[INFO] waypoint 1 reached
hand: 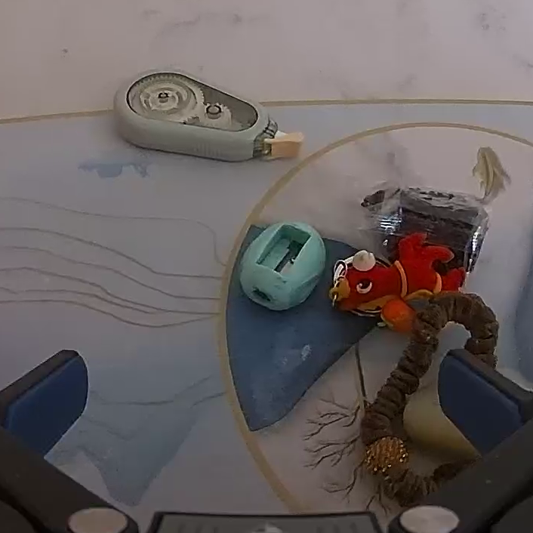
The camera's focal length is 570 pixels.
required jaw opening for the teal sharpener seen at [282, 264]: 3.1cm
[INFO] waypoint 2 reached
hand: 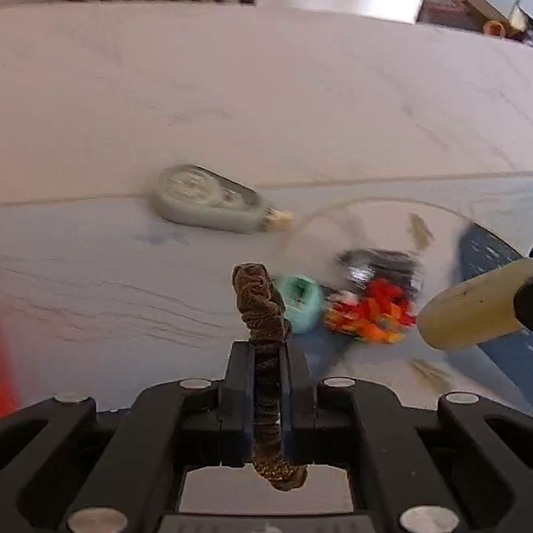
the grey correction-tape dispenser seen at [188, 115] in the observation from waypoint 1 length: 8.3cm
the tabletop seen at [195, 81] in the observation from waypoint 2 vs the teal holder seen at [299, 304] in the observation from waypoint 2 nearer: the teal holder
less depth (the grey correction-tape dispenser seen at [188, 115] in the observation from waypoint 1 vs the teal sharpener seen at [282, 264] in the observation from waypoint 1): the teal sharpener
